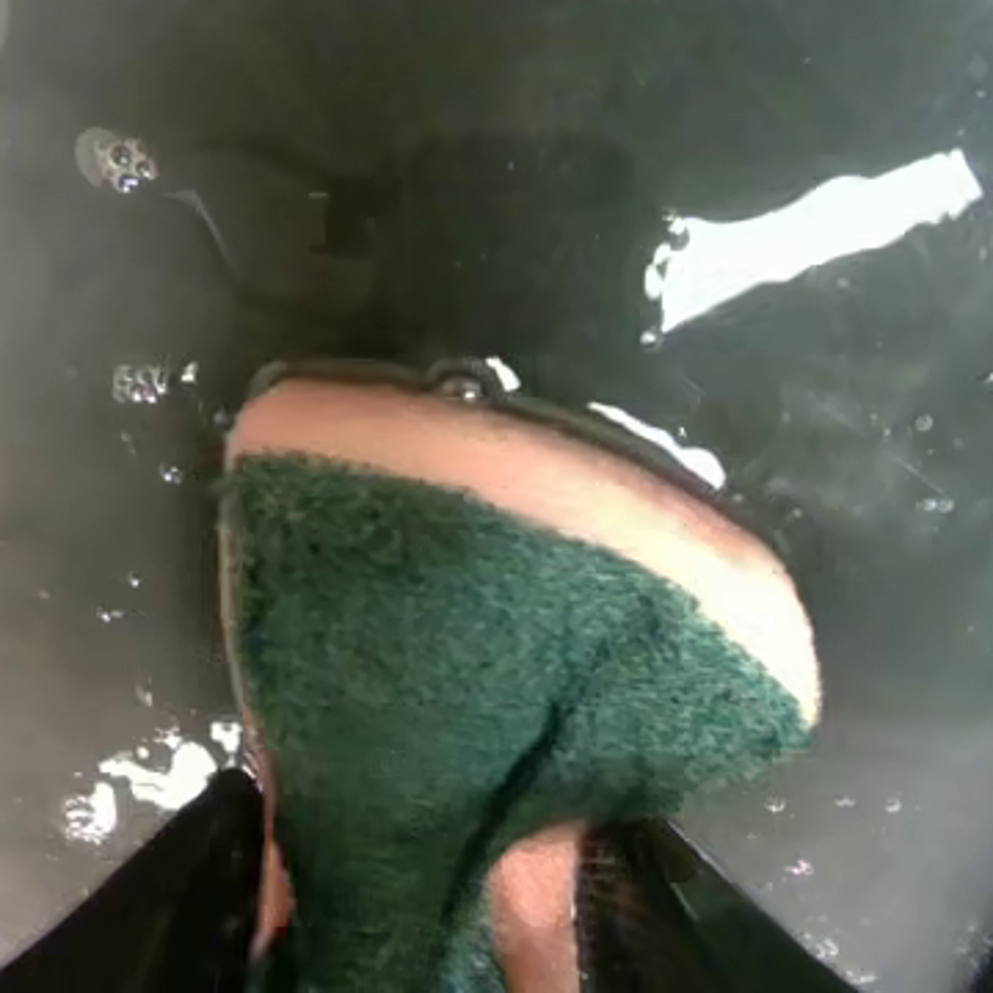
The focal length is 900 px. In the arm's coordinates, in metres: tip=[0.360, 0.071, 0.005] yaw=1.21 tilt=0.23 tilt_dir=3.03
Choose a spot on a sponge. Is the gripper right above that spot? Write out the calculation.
Sponge: at (503, 690)
Going straight down, the gripper lands at: (414, 816)
Error right in the picture ≈ 0.009 m
Error up in the picture ≈ 0.017 m
Picture right, in the arm's axes = (cos(yaw), sin(yaw)) = (cos(1.21), sin(1.21)) = (0.353, 0.936)
Picture up, in the arm's axes = (-sin(yaw), cos(yaw)) = (-0.936, 0.353)
Move = error right * picture right + error up * picture up = 0.009 * (0.353, 0.936) + 0.017 * (-0.936, 0.353) = (-0.013, 0.014) m
Target = tip + move = (0.360, 0.071) + (-0.013, 0.014) = (0.347, 0.085) m
Length of the move = sqrt((-0.013)^2 + 0.014^2) = 0.019 m
Lined up (within 0.02 m)? 0.019 < 0.02, so yes
